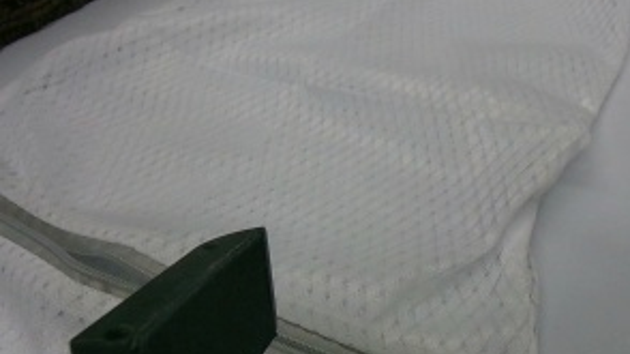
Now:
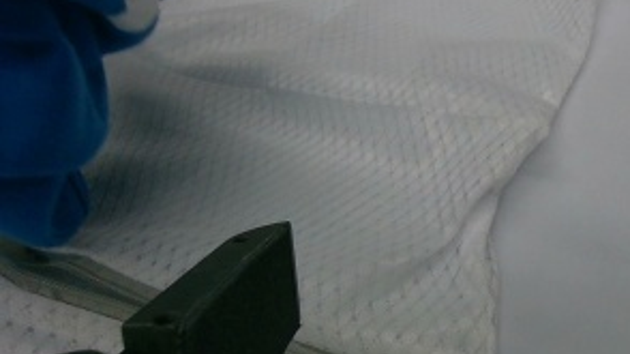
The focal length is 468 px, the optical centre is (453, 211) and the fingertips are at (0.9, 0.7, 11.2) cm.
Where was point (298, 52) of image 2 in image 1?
[336, 49]
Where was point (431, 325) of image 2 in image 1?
[474, 332]
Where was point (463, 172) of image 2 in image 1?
[505, 179]
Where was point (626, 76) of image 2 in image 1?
out of view
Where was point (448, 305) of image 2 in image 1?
[490, 313]
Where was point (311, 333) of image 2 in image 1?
[356, 336]
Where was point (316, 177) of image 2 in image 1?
[354, 177]
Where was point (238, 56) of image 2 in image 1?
[276, 52]
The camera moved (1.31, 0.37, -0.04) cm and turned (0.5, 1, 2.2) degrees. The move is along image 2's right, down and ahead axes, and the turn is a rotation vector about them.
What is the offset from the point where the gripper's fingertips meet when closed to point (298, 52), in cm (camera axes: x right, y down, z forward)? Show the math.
In image 1: (336, 49)
Lens distortion: small
Without the rotation = (336, 49) rotated by (-0.5, -1, -2.2) degrees = (322, 58)
Parallax in x = 322 - 298 = 24 px
Pixels from centre = 322 - 453 = -131 px
Depth = (focal length * move right - pixels from centre * move ahead) / parallax = (468 * 1.31 - (-131) * (-0.04)) / 24 = (613.08 - 5.24) / 24 = 607.84 / 24 = 25.3 cm
Right of the camera = (x - centre x) * depth / focal length = (298 - 453) * 25.3 / 468 = -8.4 cm
Down from the camera = (y - centre y) * depth / focal length = (52 - 211) * 25.3 / 468 = -8.6 cm
Offset = (right, down, depth) - fingertips = (-8.4, -8.6, 25.3) - (0.9, 0.7, 11.2) = (-9.3, -9.3, 14.1) cm
Between the fingers? no
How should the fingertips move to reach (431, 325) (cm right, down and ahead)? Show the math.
In image 1: (474, 332)
Lens distortion: small
Without the rotation = (474, 332) rotated by (-0.5, -1, -2.2) degrees = (471, 336)
Parallax in x = 471 - 431 = 40 px
Pixels from centre = 471 - 453 = 18 px
Depth = (focal length * move right - pixels from centre * move ahead) / parallax = (468 * 1.31 - 18 * (-0.04)) / 40 = (613.08 - (-0.72)) / 40 = 613.8 / 40 = 15.3 cm
Right of the camera = (x - centre x) * depth / focal length = (431 - 453) * 15.3 / 468 = -0.7 cm
Down from the camera = (y - centre y) * depth / focal length = (325 - 211) * 15.3 / 468 = 3.7 cm
Offset = (right, down, depth) - fingertips = (-0.7, 3.7, 15.3) - (0.9, 0.7, 11.2) = (-1.6, 3.0, 4.1) cm
Between the fingers? no
